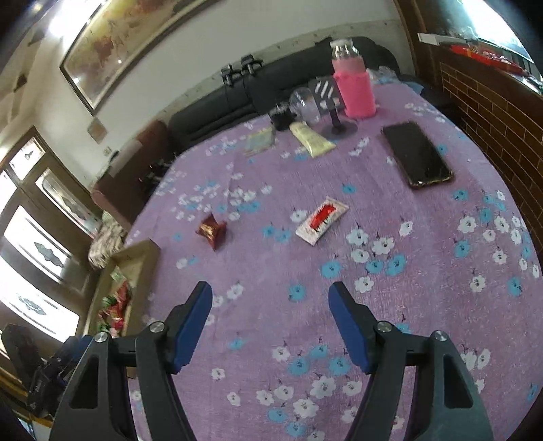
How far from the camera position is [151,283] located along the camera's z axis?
35.7cm

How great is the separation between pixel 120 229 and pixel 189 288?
6.187 ft

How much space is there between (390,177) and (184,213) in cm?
41.6

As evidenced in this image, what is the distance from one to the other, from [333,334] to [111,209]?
155.5 cm

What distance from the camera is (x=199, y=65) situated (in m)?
1.19

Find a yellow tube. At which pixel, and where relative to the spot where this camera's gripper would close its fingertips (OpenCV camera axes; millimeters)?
(312, 139), offset (80, -210, 242)

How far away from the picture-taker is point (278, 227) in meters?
0.30

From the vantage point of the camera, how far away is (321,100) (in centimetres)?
34.4

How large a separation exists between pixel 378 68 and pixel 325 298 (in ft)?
4.68

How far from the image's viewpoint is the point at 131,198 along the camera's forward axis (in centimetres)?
125.2

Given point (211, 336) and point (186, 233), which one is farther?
point (186, 233)

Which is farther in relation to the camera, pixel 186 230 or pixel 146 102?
pixel 146 102

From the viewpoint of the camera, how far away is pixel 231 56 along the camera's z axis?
1.13 m

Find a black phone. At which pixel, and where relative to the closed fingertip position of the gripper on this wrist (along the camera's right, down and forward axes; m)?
(416, 154), offset (0.214, -0.147, 0.110)

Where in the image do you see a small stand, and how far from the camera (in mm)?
(338,124), 390 mm

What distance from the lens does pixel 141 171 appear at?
1327 mm

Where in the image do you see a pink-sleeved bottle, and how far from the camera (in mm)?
[353, 85], 310 mm

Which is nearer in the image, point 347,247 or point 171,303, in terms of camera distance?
point 347,247

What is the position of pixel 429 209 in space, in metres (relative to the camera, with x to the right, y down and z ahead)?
(0.193, -0.024, 0.199)

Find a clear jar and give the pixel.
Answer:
[304, 105]

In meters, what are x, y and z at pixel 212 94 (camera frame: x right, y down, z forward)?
(-0.433, -1.011, 1.278)

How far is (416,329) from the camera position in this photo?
141 millimetres

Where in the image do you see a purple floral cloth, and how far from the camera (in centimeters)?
(390, 288), 17.8 centimeters
